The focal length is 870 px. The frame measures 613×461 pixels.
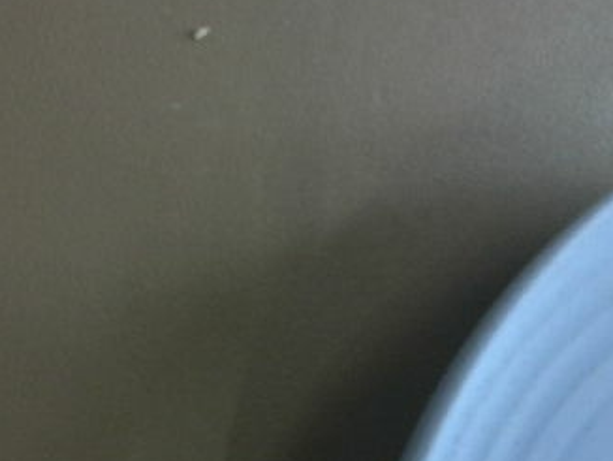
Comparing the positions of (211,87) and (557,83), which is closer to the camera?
(211,87)

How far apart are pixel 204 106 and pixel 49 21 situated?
0.029 metres

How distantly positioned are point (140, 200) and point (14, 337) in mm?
31

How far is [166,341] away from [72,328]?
16 millimetres

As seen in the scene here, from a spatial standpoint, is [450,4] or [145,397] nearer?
[145,397]

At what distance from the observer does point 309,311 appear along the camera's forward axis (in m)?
0.160

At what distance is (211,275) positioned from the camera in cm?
15.4

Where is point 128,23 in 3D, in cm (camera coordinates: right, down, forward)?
(-3.0, -3.5, 15.0)

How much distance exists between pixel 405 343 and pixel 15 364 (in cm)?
7.1

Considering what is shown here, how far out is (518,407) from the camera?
16.7cm

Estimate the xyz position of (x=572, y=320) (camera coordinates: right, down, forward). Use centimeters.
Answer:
(5.2, 1.8, 17.0)

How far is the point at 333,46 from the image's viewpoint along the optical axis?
0.537ft

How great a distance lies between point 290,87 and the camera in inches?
6.32

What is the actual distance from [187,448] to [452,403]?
48mm

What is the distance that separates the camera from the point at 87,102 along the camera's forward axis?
148mm

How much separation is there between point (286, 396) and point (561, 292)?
5.4 cm

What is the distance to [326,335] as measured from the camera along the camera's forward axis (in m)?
0.161

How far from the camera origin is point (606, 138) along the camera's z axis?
185 millimetres

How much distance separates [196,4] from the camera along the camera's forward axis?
155 mm

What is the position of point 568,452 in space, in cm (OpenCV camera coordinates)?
(5.3, 4.5, 17.5)
